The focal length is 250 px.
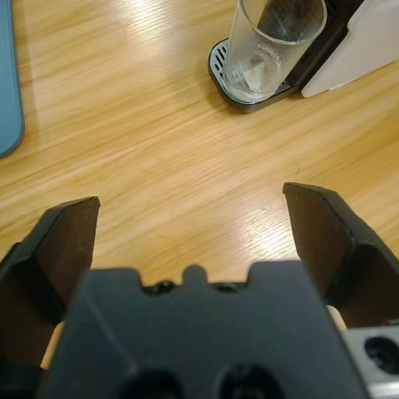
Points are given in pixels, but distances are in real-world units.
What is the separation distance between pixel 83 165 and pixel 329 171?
283 mm

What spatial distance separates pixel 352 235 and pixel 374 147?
1.012 feet

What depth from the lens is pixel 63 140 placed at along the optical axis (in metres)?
0.267

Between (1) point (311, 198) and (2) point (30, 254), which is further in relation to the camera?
(1) point (311, 198)

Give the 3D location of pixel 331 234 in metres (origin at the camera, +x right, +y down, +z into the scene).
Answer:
(0.045, 0.012, 0.087)

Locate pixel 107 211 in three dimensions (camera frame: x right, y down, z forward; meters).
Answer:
(-0.098, 0.013, 0.257)

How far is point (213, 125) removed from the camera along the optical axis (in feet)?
0.971

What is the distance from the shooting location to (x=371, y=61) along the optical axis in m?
0.306

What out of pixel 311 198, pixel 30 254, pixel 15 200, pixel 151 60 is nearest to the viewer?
pixel 30 254

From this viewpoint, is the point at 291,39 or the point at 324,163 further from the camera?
the point at 324,163

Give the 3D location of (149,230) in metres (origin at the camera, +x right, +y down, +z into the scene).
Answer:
(-0.053, 0.033, 0.260)

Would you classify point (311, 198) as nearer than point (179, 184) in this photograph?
Yes

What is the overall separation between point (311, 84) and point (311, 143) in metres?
0.065

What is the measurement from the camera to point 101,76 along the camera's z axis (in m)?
0.289

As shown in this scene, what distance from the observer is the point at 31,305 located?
0.239ft

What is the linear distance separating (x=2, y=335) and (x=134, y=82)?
0.290 meters

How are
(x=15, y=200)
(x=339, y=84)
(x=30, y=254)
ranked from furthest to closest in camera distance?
(x=339, y=84) → (x=15, y=200) → (x=30, y=254)

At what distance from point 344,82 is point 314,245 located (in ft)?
1.028

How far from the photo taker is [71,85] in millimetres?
281

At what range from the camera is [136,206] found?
263mm

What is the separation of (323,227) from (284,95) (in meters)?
0.258

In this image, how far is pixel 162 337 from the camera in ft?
0.141

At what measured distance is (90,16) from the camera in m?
0.303
